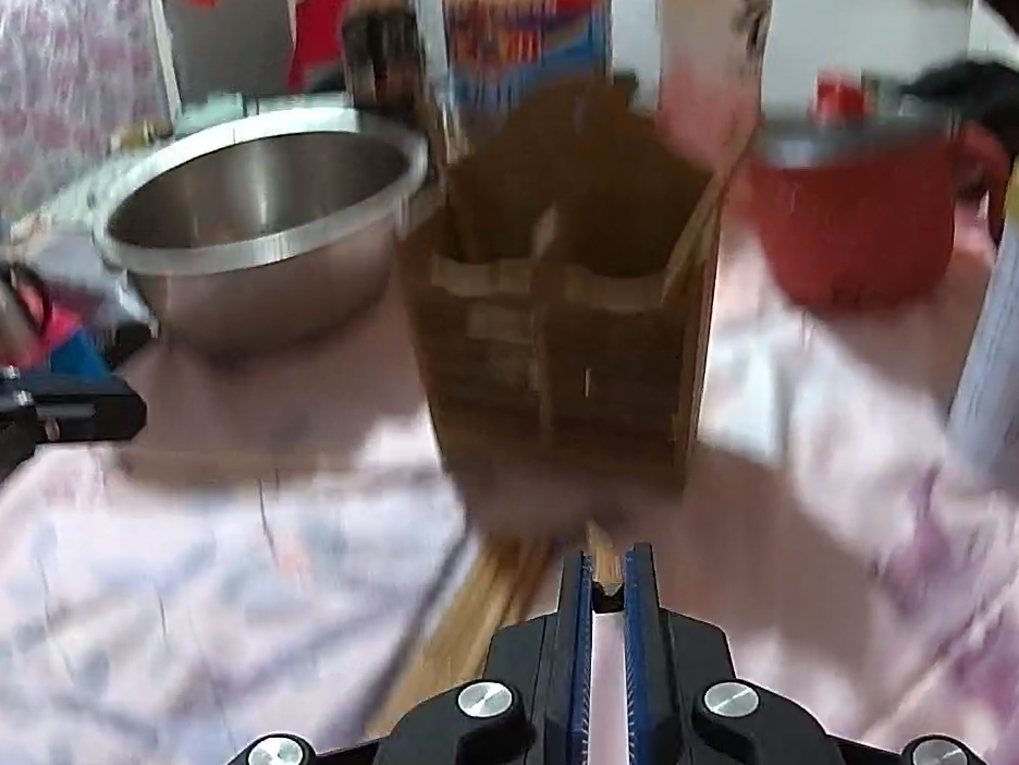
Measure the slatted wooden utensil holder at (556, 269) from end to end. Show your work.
True span ≈ 19.4 cm
Opposite edges: (532, 460), (583, 82)
Span in the image = √((583 - 532)² + (460 - 82)²) = 381 px
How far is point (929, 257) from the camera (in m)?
0.433
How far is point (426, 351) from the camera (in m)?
0.332
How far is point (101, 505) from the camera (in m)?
0.336
